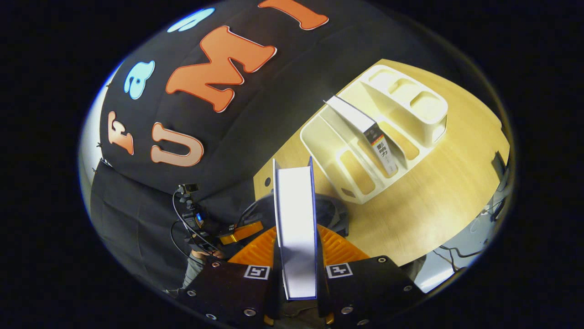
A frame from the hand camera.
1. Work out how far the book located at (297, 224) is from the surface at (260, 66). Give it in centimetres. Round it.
approx. 55 cm
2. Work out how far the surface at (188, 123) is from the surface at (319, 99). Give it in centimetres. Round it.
approx. 59 cm
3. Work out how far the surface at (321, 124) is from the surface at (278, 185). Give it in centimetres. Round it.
approx. 32 cm
